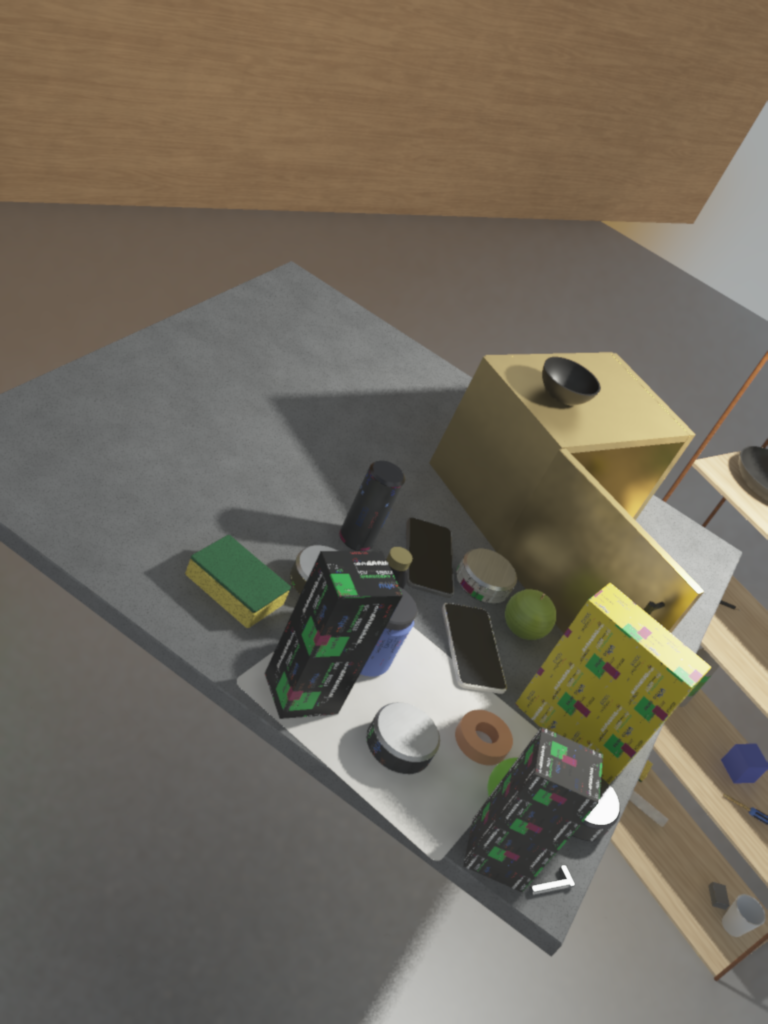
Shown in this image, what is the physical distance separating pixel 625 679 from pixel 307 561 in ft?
1.431

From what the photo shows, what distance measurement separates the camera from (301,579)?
1.408 metres

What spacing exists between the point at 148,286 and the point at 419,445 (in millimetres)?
2058

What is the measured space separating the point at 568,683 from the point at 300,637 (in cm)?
36.4

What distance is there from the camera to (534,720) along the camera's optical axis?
4.619ft

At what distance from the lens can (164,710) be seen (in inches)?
92.00

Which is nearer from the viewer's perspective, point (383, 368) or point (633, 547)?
point (633, 547)

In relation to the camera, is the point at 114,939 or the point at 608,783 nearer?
the point at 608,783

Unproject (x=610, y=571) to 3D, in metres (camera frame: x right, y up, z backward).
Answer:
(0.312, -0.082, -1.474)

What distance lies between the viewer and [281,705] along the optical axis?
125.5cm

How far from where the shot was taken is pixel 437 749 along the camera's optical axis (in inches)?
50.05

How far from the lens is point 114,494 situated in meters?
1.437

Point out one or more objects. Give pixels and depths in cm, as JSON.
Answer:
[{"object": "phone", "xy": [473, 648], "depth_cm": 145.8}, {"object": "bowl", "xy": [569, 381], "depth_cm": 164.3}]

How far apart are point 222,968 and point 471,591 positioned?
0.940m

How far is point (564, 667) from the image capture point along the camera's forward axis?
1.349m

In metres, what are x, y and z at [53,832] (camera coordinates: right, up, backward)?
(-0.629, -0.610, -2.040)

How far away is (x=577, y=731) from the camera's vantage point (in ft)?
4.491

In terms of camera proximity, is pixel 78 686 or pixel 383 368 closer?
pixel 383 368
